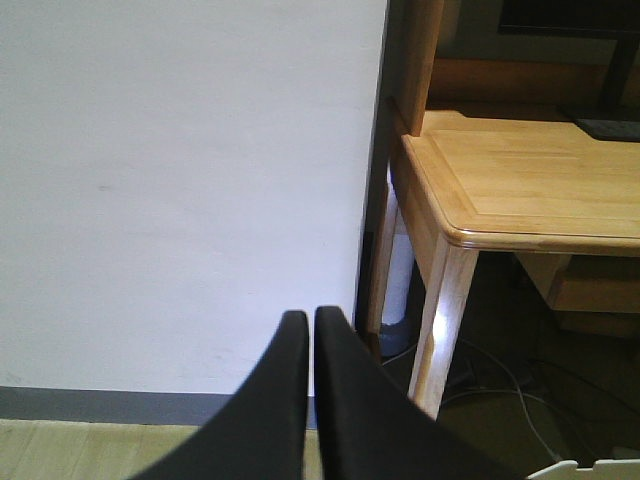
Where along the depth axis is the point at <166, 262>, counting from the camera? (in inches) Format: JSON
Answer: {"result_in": 36.8}
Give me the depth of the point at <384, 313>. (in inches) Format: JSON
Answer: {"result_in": 52.7}
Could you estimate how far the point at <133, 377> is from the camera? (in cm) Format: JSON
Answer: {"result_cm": 108.2}
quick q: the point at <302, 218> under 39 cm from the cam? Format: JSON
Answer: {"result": false}
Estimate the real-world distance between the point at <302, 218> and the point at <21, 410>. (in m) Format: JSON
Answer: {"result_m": 0.784}
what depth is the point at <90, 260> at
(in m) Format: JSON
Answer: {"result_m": 0.930}
